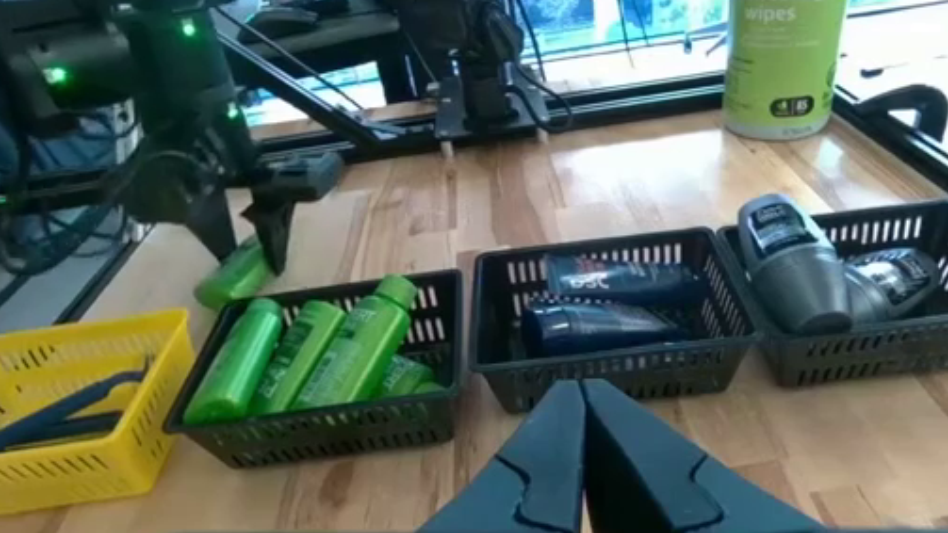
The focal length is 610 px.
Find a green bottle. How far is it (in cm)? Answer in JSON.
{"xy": [244, 355], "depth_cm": 33.8}
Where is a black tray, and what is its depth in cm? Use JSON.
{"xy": [402, 420], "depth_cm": 32.0}
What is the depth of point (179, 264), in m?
0.545
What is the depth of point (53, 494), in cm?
32.7
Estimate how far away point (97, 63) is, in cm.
36.6
